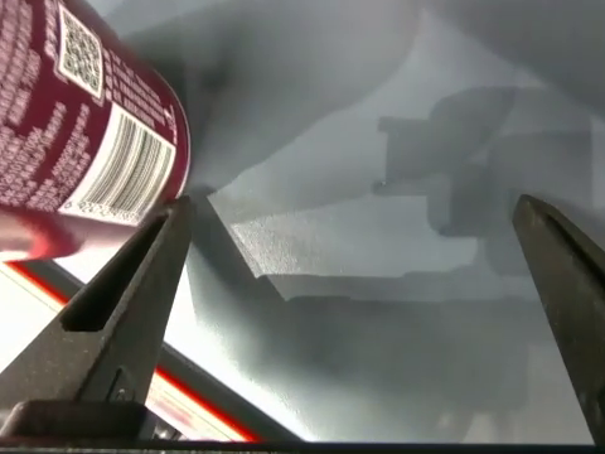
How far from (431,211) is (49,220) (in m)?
0.105

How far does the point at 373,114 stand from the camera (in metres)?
0.133

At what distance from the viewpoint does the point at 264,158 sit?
13.9cm

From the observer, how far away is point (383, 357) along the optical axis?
0.447ft

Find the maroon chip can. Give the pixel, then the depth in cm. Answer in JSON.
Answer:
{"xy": [30, 114], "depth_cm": 7.4}

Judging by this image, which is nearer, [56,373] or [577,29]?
[56,373]

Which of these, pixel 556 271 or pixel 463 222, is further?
pixel 463 222

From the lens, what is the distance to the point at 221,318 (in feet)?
0.470

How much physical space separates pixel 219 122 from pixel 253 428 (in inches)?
4.12

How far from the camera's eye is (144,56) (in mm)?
144

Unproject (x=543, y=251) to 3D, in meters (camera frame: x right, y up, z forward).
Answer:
(0.064, -0.007, 0.106)

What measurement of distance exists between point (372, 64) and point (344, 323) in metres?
0.086

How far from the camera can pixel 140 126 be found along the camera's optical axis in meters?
0.107

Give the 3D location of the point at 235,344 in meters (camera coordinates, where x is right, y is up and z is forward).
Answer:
(-0.023, -0.041, 0.142)

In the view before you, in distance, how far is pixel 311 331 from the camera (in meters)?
0.139

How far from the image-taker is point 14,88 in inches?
2.76

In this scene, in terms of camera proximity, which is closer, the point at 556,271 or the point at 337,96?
the point at 556,271

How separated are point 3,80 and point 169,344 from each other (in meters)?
0.100
